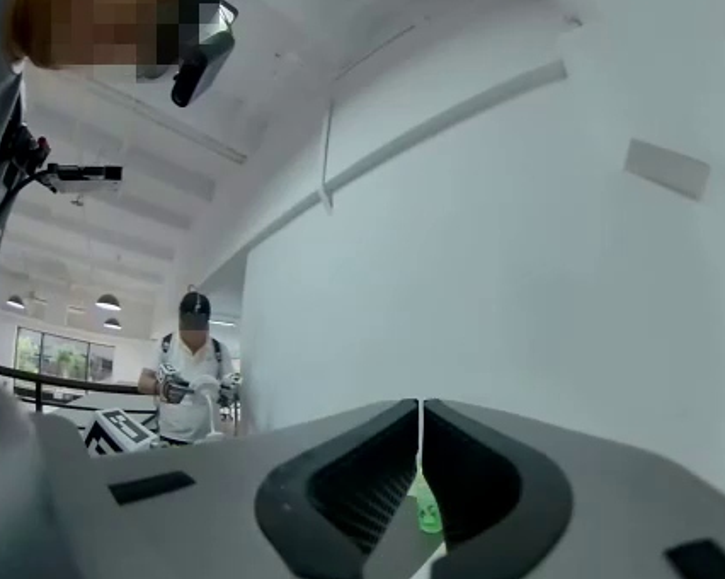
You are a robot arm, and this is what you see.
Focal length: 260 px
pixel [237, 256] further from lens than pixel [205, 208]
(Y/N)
N
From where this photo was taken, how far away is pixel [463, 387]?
68 cm
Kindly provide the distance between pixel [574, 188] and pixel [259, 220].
185 cm
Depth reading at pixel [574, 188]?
55 cm
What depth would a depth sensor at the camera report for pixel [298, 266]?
140 cm
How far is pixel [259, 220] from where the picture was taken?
180 cm
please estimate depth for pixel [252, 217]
191 cm
